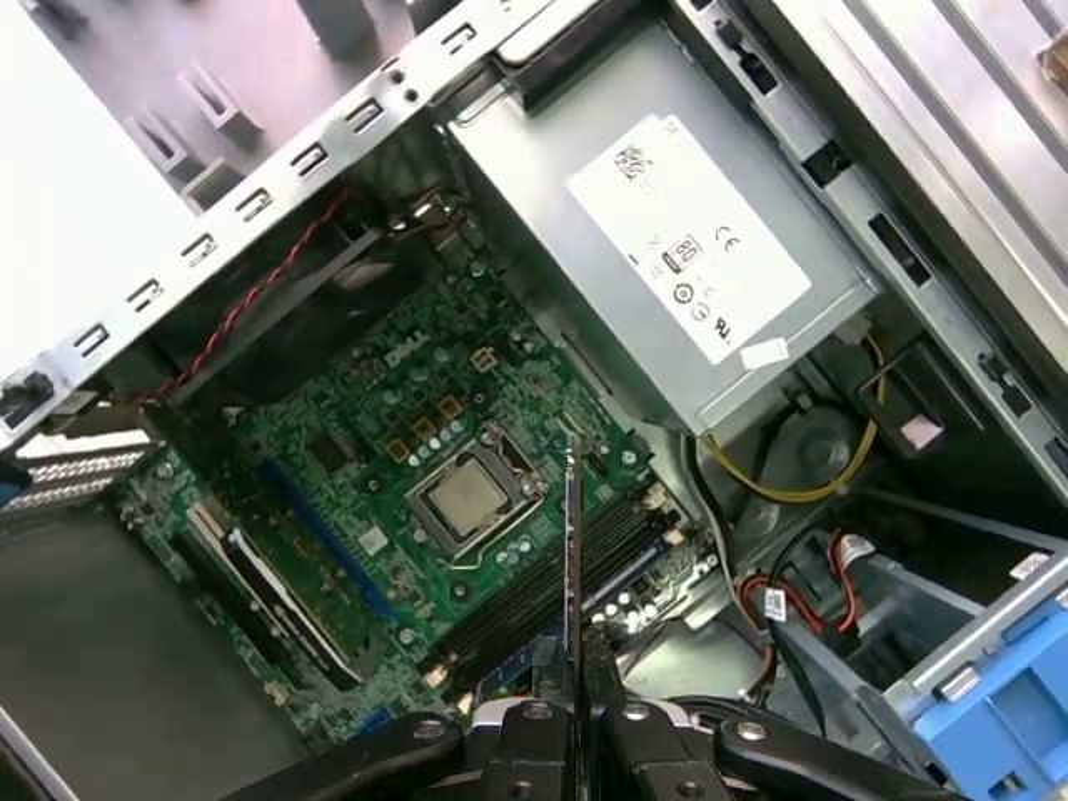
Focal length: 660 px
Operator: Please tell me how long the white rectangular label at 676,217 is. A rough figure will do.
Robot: I'd put the white rectangular label at 676,217 at 8 centimetres.
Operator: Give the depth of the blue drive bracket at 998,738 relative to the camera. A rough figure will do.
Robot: Somewhere near 21 centimetres.
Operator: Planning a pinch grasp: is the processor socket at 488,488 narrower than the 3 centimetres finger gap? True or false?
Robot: false
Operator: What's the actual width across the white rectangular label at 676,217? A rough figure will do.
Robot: About 4 centimetres across.
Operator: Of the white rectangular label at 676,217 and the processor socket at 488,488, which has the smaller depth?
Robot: Going with the white rectangular label.
